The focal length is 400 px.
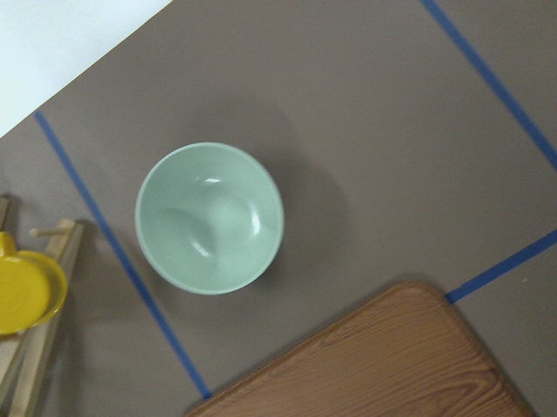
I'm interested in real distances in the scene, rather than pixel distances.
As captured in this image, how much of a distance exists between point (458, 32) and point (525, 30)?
2.48 inches

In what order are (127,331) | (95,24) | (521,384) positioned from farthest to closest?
1. (95,24)
2. (127,331)
3. (521,384)

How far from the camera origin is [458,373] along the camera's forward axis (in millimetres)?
380

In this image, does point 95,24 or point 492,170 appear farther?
point 95,24

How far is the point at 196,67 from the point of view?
1.488ft

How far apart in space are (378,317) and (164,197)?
24.1 cm

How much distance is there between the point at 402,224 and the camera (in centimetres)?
40.5

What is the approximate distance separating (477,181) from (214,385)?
0.339 m

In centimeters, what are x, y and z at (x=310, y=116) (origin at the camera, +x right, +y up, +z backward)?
(3.3, 9.9, -42.7)

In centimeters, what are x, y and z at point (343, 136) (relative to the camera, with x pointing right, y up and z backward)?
(6.7, 7.7, -42.0)

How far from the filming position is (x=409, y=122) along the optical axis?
1.348ft

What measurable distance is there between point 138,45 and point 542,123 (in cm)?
43.8

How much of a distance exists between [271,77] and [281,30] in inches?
2.08

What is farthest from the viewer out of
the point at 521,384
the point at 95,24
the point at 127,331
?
the point at 95,24

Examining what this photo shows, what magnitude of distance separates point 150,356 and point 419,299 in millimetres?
288

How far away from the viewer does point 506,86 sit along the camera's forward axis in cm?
39.7

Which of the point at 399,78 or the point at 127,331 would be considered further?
the point at 127,331

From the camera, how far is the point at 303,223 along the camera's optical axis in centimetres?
42.0

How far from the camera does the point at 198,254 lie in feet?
1.352

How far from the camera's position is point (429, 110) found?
0.408m

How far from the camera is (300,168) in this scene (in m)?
0.424

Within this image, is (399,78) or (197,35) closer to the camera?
(399,78)

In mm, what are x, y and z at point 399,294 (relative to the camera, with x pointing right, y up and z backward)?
(117, -82, -394)
